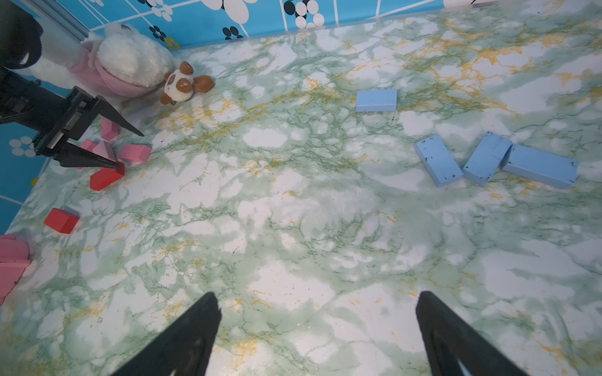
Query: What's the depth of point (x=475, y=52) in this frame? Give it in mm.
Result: 331 mm or so.
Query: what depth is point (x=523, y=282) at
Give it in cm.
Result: 22 cm.
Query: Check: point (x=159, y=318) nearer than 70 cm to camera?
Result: yes
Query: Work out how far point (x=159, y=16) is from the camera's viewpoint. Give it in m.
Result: That's 0.52 m.
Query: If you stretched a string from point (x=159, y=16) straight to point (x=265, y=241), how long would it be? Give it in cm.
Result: roughly 60 cm
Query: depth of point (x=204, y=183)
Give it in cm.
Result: That's 35 cm.
